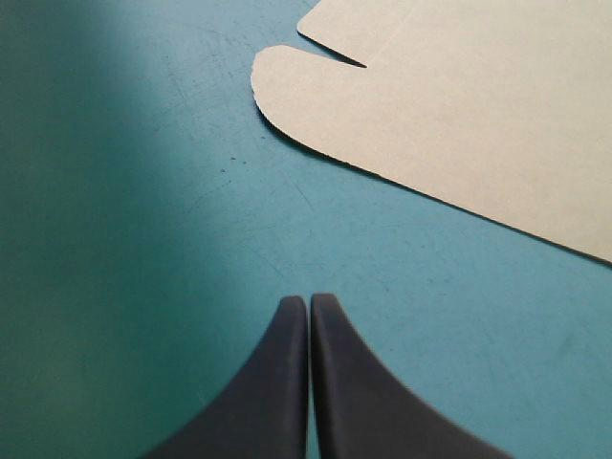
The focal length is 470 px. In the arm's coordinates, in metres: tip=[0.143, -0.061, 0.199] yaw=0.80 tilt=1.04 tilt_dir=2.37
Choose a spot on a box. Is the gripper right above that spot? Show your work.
Box: at (459, 106)
Going straight down, the gripper lands at: (311, 450)
Offset right in the picture ≈ 0.116 m
Offset up in the picture ≈ 0.220 m
Picture right, in the arm's axes = (cos(yaw), sin(yaw)) = (cos(0.80), sin(0.80)) = (0.697, 0.717)
Picture up, in the arm's axes = (-sin(yaw), cos(yaw)) = (-0.717, 0.697)
Move = offset right × picture right + offset up × picture up = 0.116 × (0.697, 0.717) + 0.220 × (-0.717, 0.697) = (-0.077, 0.237) m
Target = tip + move = (0.143, -0.061) + (-0.077, 0.237) = (0.066, 0.176) m
Distance to move = √((-0.077)² + 0.237²) = 0.249 m
Lined up (within 0.02 m)? 0.249 ≥ 0.02, so no
